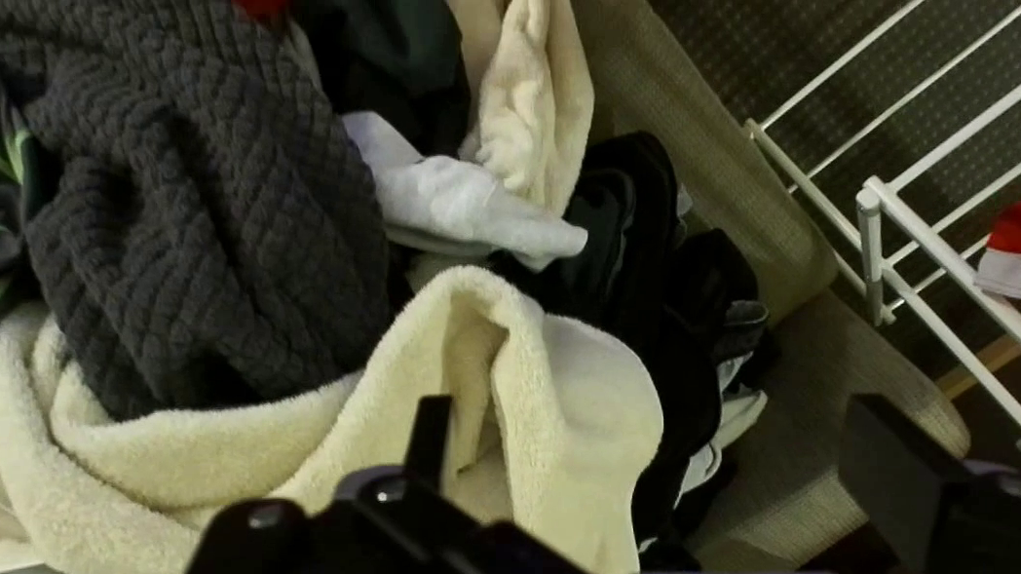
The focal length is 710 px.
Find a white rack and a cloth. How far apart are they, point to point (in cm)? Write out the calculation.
White rack: at (882, 206), depth ≈ 61.8 cm
Cloth: at (206, 240), depth ≈ 40.2 cm
Offset in the image plane ≈ 49.5 cm
Depth offset = 61.8 - 40.2 = 21.6 cm
Total distance = √(offset in the image plane² + depth offset²) = √(49.5² + 21.6²) = 54.0 cm
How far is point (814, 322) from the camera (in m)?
0.898
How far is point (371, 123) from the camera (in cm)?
54.1
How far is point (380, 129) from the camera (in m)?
0.541
